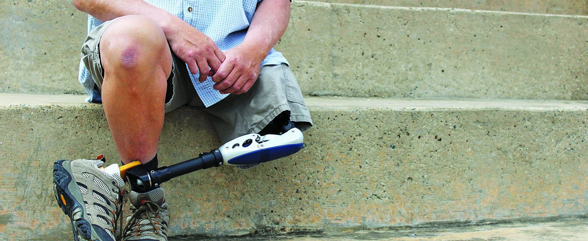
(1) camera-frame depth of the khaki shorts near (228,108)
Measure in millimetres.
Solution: 1734 millimetres.
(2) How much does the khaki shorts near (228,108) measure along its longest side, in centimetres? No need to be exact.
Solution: 58 centimetres.
